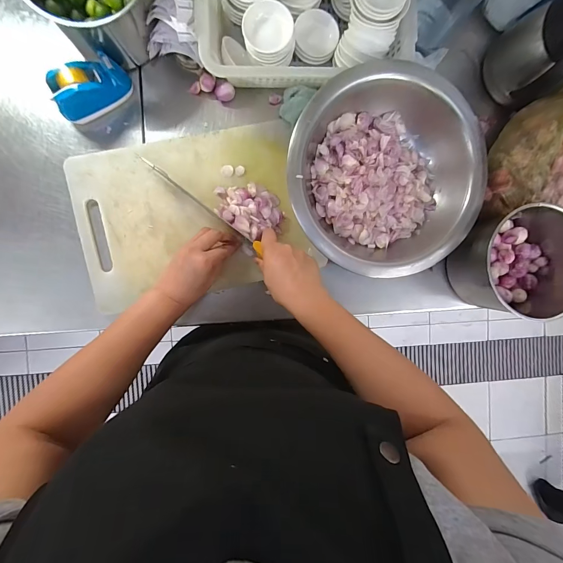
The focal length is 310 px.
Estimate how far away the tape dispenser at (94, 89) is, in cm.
48.0
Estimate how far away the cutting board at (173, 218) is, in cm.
52.4
